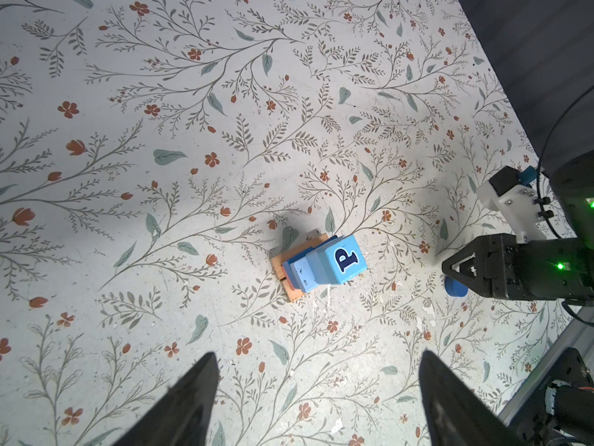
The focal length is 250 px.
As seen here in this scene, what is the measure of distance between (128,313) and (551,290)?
419 millimetres

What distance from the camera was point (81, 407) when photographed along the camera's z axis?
23.6cm

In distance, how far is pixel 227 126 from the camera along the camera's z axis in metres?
0.322

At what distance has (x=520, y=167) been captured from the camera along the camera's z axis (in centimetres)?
45.9

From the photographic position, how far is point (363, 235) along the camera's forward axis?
0.341 m

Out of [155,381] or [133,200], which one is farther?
[133,200]

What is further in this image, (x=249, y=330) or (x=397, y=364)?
(x=397, y=364)

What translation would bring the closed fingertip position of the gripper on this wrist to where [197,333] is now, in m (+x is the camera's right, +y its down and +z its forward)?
(-0.109, 0.056, 0.175)

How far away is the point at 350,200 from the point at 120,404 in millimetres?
316

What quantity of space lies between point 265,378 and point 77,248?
0.727ft

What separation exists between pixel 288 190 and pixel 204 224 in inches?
4.20

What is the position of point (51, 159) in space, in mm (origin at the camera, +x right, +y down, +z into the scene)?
(-240, -59, 268)

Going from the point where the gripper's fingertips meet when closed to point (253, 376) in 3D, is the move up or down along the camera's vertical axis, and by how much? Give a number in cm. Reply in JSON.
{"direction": "down", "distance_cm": 10.2}

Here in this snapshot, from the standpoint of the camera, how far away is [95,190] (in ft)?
0.893

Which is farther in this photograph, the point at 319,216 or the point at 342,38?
the point at 342,38

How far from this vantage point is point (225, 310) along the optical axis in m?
0.280

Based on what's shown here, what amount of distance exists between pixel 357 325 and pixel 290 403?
0.112 meters

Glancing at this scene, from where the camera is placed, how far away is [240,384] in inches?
10.57

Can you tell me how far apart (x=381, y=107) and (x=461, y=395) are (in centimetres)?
40.4

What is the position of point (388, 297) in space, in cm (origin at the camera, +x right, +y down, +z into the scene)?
(12.6, 9.5, 33.1)

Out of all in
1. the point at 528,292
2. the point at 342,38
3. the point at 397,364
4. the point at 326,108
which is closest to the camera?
the point at 528,292

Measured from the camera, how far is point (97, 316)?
252mm

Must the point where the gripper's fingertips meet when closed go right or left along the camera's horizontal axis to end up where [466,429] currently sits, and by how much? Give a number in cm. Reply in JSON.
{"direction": "right", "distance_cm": 3.7}

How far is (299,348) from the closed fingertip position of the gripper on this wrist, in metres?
0.214

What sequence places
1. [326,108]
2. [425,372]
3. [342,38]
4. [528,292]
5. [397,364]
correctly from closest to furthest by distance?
[425,372], [528,292], [397,364], [326,108], [342,38]

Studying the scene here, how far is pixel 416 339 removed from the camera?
1.081 feet

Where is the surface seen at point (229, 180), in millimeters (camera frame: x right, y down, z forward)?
(-79, -48, 309)
